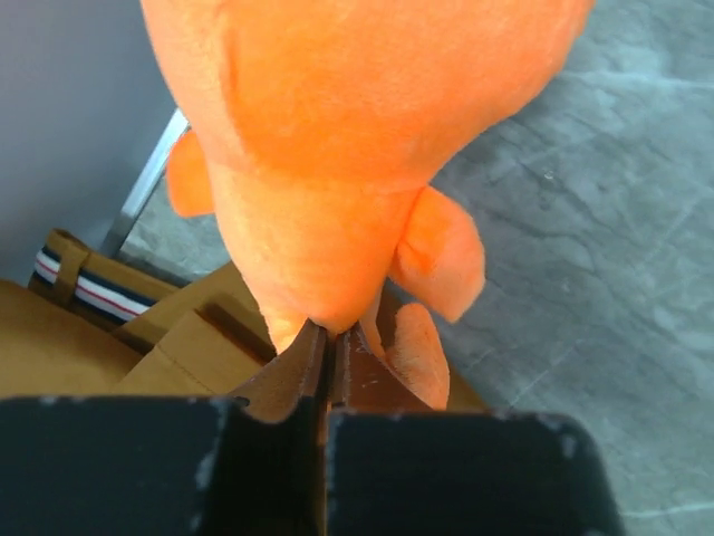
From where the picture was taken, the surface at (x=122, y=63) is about 0.189 meters away.
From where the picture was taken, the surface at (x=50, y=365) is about 0.172 meters away.
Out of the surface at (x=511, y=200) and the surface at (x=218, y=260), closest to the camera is the surface at (x=511, y=200).
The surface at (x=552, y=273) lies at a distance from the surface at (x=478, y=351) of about 0.044 meters.
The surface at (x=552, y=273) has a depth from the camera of 0.169 meters.
